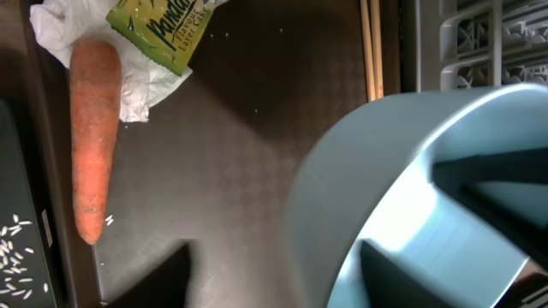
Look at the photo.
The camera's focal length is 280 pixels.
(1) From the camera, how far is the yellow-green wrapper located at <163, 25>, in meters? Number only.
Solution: 0.192
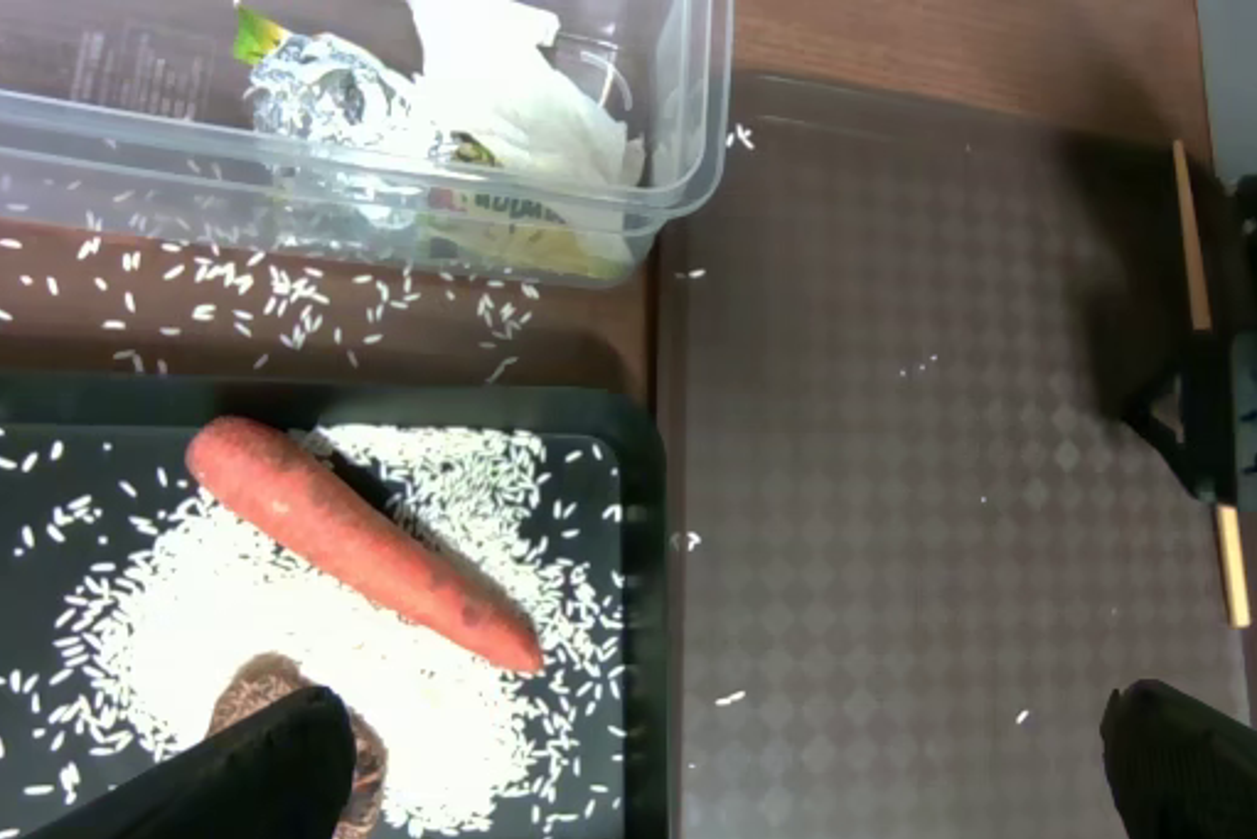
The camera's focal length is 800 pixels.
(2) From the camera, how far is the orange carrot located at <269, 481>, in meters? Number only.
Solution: 0.252
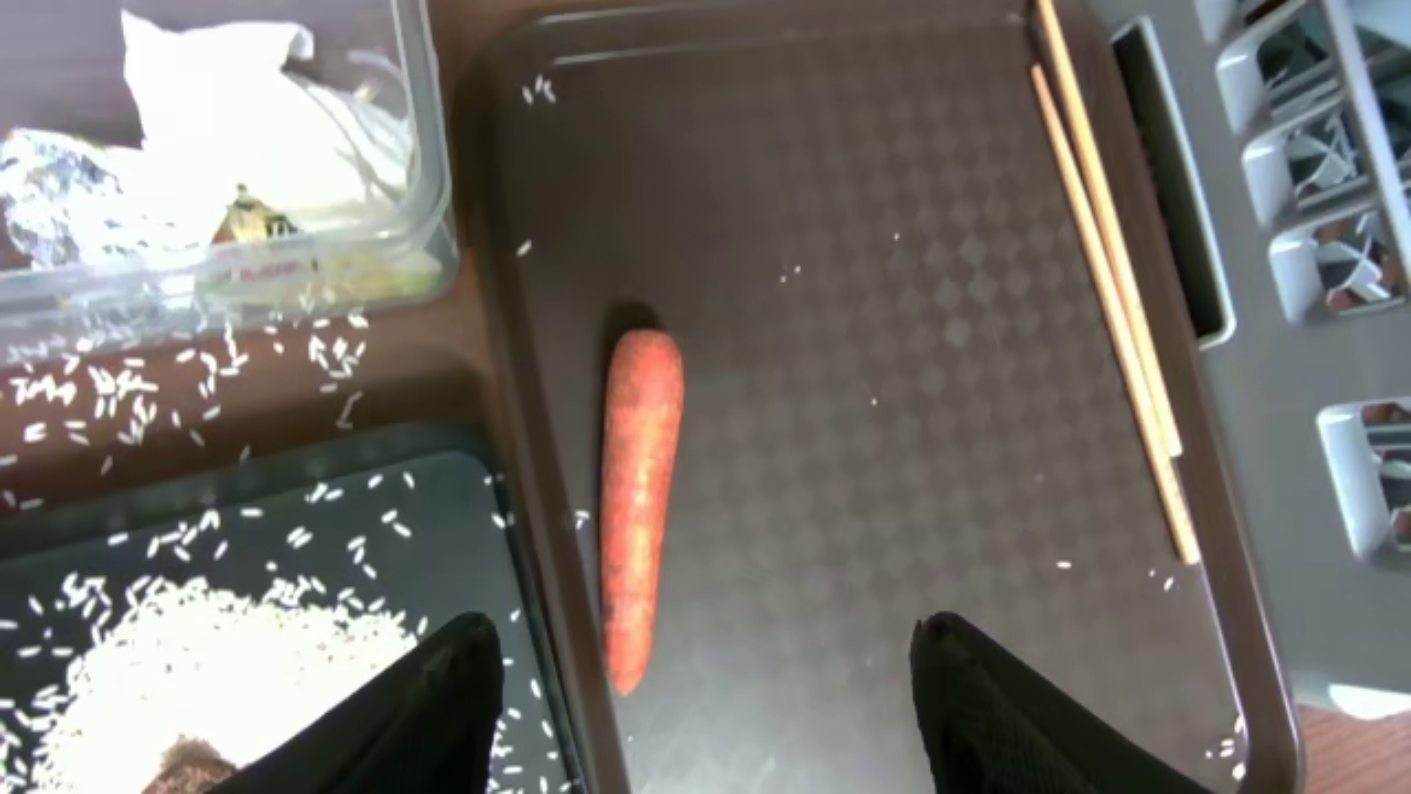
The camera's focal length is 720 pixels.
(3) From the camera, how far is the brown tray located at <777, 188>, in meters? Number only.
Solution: 0.309
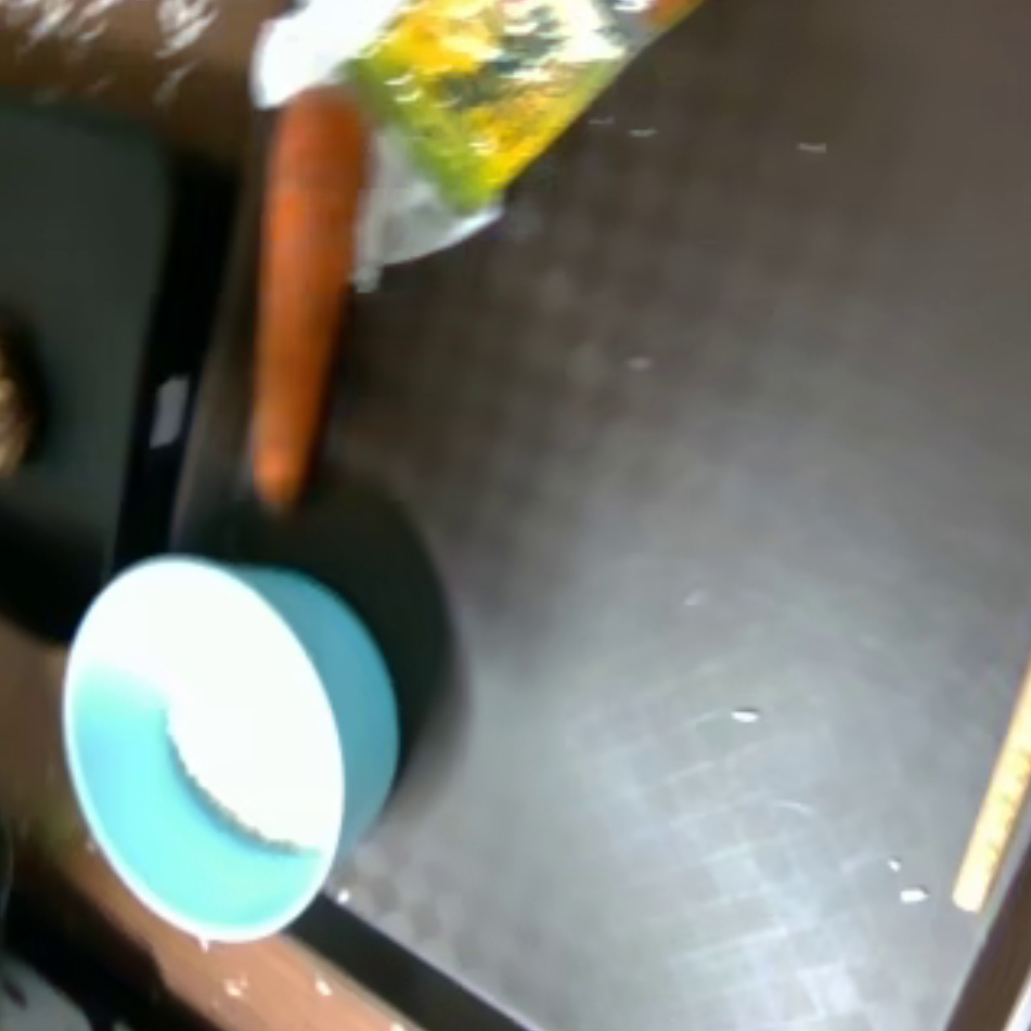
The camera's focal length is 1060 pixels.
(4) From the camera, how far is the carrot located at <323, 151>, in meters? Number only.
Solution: 0.317
